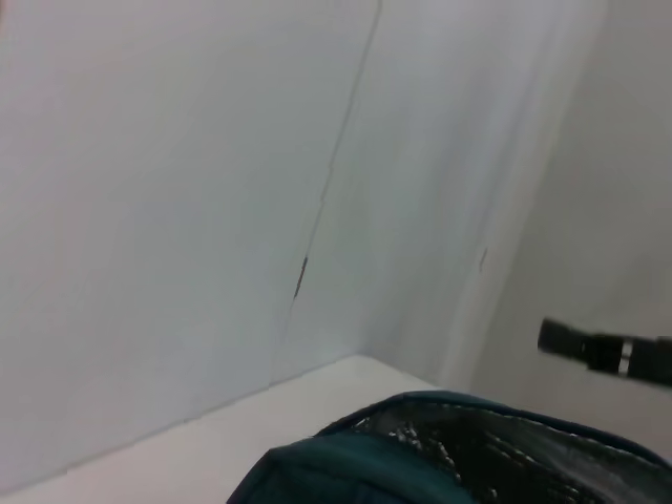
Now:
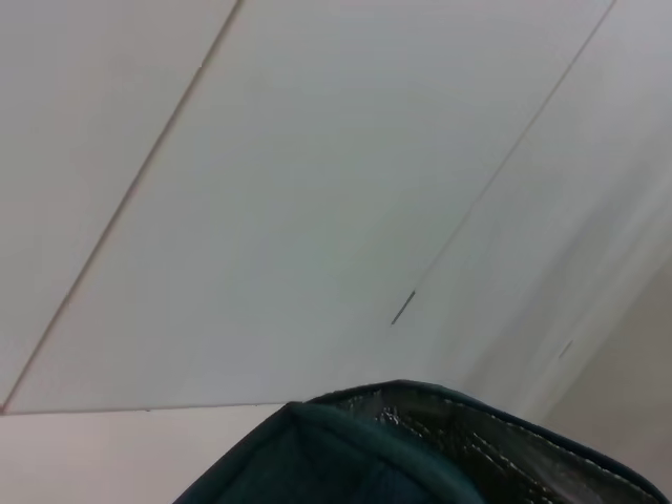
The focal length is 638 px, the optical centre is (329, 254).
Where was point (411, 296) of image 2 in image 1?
[303, 267]
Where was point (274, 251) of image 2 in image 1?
[135, 278]
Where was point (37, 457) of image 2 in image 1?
out of view
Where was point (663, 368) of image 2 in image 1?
[577, 244]
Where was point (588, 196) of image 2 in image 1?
[446, 117]
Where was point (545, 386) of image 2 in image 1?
[477, 297]
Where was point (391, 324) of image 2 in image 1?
[294, 300]
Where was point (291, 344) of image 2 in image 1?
[195, 355]
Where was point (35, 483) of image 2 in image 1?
out of view
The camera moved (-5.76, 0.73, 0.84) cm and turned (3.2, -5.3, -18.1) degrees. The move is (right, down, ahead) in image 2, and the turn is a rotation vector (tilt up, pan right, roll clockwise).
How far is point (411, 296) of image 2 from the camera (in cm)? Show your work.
Match in image 1: (303, 267)
Lens distortion: small
Without the rotation = (303, 267) rotated by (-3.2, 5.3, 18.1) degrees = (353, 303)
Disparity in x = 353 - 411 = -58 px
Pixels from centre = 353 - 329 = 24 px
Depth = (focal length · move right - pixels from centre · move ahead) / disparity = (638 · (-5.76) - 24 · 0.84) / (-58) = (-3674.88 - 20.16) / (-58) = -3695.04 / (-58) = 63.7 cm
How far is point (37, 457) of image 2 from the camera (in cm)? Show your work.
Match in image 1: out of view, so can't triangulate
Depth ≈ 35.2 cm
